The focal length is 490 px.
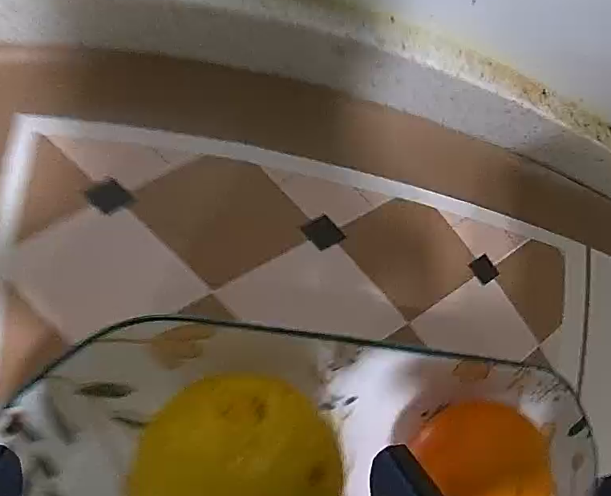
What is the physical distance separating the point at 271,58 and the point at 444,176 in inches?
3.68

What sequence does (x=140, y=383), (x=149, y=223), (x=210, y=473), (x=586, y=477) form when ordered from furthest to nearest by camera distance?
(x=586, y=477) > (x=149, y=223) > (x=140, y=383) > (x=210, y=473)

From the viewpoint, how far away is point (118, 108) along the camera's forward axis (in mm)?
175

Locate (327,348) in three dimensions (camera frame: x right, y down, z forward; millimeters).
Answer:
(8, 33, 161)

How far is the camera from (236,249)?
0.183 m

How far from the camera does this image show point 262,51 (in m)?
0.179

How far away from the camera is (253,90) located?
7.64 inches

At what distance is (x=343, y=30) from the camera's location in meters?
0.166

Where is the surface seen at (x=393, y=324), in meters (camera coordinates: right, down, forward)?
(0.037, 0.031, 0.201)

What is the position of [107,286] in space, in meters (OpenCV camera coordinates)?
(-0.070, 0.013, 0.164)

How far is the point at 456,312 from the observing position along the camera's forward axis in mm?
213

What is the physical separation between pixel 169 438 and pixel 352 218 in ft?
0.389

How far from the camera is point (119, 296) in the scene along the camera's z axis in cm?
16.5

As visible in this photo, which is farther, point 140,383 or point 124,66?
point 124,66

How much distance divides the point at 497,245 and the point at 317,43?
0.412ft

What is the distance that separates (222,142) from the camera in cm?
18.7

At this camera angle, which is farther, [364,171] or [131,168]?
[364,171]

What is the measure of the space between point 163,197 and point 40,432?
95mm

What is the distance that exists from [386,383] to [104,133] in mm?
141

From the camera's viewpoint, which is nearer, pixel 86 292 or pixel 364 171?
pixel 86 292

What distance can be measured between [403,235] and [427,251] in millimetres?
14

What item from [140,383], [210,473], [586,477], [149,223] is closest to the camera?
[210,473]

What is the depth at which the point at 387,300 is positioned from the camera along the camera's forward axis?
0.201 metres
